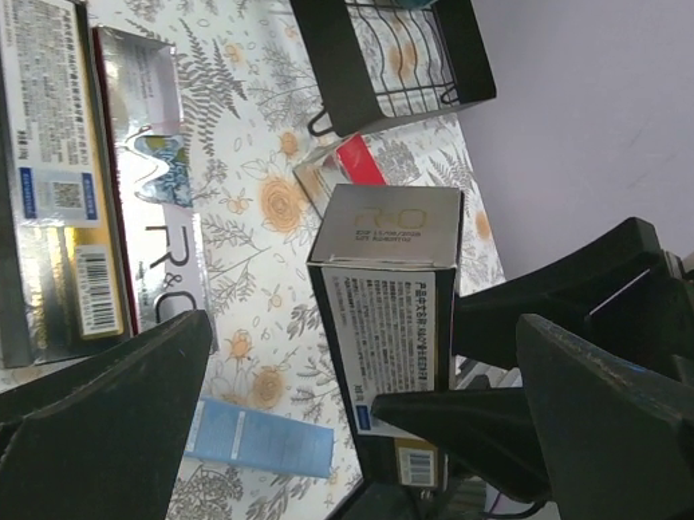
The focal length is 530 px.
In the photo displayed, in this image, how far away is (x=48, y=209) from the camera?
24.7cm

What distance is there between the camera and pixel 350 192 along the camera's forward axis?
182 mm

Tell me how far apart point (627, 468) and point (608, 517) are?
0.014m

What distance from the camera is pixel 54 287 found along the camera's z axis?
242 millimetres

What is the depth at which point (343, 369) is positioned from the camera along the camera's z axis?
0.687 ft

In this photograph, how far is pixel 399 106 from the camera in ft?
1.814

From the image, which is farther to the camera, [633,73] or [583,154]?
[583,154]

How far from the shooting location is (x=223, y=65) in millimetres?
397

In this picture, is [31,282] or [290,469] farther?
[290,469]

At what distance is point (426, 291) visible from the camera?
167mm

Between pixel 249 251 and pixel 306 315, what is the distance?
0.072 metres

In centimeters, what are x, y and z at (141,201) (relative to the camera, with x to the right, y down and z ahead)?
(-10.9, -3.1, 28.3)

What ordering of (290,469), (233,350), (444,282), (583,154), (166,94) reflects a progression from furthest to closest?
(583,154) → (233,350) → (290,469) → (166,94) → (444,282)

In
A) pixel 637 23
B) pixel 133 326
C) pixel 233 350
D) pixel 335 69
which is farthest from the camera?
pixel 637 23

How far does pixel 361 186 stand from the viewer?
18.4cm

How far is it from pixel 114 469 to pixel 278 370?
294mm

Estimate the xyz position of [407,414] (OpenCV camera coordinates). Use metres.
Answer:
(0.025, 0.063, 0.214)

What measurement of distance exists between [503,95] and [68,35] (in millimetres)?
551

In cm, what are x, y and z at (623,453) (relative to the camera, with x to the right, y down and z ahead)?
(4.7, 3.3, 8.7)

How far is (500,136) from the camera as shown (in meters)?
0.702

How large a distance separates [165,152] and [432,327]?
0.197m

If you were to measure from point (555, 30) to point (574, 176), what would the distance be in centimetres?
18.0

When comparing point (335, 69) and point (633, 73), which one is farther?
point (633, 73)
